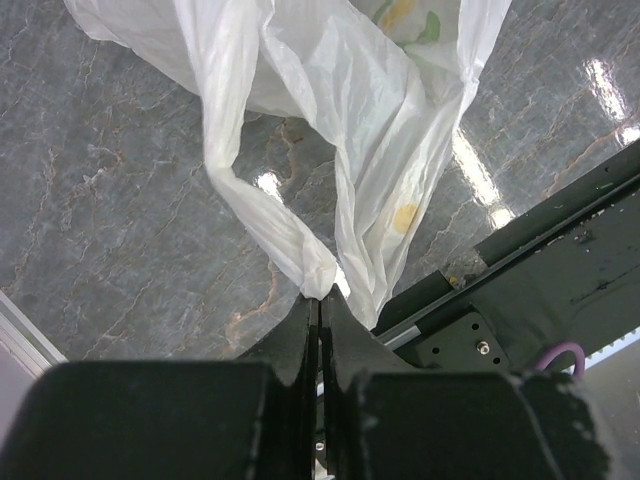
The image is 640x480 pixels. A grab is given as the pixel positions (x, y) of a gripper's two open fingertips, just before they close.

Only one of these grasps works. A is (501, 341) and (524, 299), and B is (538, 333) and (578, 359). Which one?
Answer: B

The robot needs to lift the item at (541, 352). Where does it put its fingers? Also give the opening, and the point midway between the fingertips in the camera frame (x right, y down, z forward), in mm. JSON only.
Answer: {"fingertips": [[549, 322], [558, 371]], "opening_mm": 50, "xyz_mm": [202, 94, 344]}

